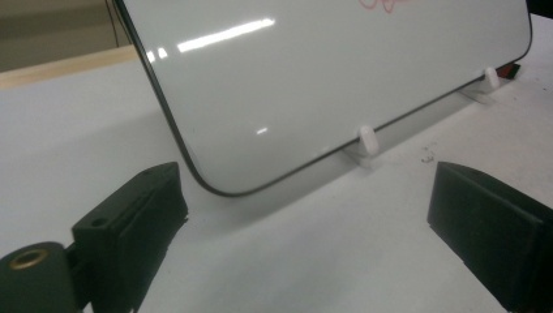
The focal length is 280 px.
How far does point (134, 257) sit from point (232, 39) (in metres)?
0.14

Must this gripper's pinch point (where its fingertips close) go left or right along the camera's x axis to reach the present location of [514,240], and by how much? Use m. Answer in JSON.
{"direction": "right", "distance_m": 0.045}

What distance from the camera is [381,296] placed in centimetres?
16.4

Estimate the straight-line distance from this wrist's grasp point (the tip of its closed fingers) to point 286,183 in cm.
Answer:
10.7

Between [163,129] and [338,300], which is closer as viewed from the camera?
[338,300]

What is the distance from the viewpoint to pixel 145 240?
7.0cm

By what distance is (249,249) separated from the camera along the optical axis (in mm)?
183

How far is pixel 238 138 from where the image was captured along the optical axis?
176 mm

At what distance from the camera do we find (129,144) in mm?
249

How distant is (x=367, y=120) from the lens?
0.22m

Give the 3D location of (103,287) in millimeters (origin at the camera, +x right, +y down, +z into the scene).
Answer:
(-38, 28, 61)

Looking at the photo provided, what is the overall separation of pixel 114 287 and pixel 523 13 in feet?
1.42

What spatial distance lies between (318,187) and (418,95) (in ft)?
0.39

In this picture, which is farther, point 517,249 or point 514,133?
point 514,133

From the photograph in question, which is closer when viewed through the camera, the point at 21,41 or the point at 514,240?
the point at 514,240

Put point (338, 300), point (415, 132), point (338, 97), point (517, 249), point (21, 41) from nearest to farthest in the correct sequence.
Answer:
point (517, 249)
point (338, 300)
point (338, 97)
point (415, 132)
point (21, 41)

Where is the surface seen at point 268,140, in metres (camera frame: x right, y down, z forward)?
(-0.006, -0.011, 0.184)

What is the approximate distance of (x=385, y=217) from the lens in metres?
0.20

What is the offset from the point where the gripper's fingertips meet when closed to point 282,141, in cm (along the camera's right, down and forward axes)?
(-0.6, -1.8, 7.5)

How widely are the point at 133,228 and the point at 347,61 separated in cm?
18.6

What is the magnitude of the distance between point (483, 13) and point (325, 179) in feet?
0.76

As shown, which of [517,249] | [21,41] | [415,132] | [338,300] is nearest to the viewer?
[517,249]

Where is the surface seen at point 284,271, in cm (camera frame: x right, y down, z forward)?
(0.5, 7.1, 17.3)

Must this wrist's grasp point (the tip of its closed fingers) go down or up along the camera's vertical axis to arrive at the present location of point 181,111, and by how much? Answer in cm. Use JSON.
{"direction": "up", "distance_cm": 3.3}

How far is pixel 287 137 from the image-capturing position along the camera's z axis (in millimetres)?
190

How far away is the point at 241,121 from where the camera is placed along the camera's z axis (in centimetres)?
17.5
